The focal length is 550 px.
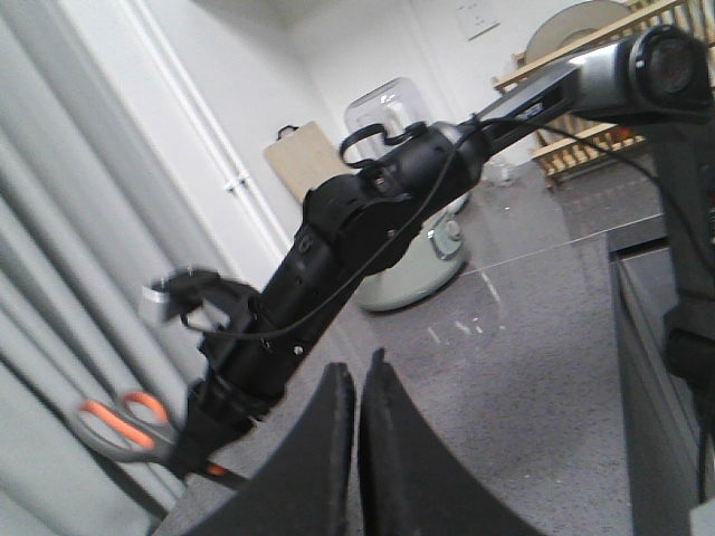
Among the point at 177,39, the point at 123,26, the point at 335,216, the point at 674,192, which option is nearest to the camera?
the point at 335,216

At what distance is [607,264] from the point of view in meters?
0.820

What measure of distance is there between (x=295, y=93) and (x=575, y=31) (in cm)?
69.4

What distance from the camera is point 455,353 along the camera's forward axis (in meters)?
0.804

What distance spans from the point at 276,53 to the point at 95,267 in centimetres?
82.9

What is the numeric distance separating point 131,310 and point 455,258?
1.832 ft

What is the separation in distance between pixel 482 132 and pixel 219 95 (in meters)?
0.919

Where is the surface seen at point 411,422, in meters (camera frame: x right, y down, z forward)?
(0.008, 0.028, 0.087)

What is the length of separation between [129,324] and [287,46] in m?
0.945

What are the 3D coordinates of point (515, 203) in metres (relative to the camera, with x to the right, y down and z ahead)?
(0.353, -0.094, 1.237)

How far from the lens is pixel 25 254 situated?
76.4cm

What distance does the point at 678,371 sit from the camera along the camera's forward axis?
499 millimetres

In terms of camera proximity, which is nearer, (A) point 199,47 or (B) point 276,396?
(B) point 276,396

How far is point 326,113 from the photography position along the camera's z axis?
1.582 metres

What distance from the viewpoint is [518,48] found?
137.6 centimetres

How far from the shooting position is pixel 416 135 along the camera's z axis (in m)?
0.386

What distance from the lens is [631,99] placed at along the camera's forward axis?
0.391 metres

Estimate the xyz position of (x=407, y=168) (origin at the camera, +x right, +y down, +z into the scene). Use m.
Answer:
(0.032, -0.052, 0.365)

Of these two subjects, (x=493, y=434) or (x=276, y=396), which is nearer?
(x=276, y=396)

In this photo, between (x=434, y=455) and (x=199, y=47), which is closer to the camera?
(x=434, y=455)

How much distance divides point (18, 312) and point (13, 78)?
1.179 ft

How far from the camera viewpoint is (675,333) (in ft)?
1.641

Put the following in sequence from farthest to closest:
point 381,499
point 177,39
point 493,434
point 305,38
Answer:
point 305,38 > point 177,39 > point 493,434 > point 381,499
